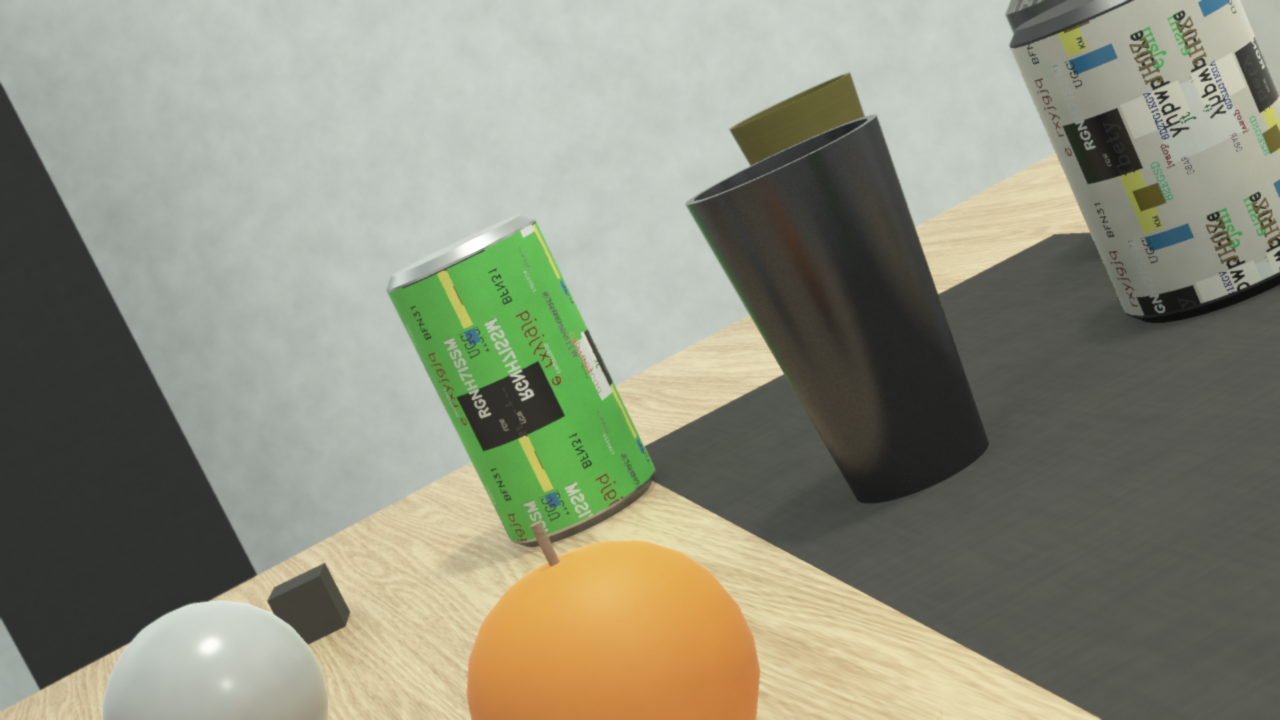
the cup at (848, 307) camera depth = 0.532 m
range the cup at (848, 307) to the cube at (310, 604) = 0.306 m
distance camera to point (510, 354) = 0.690 m
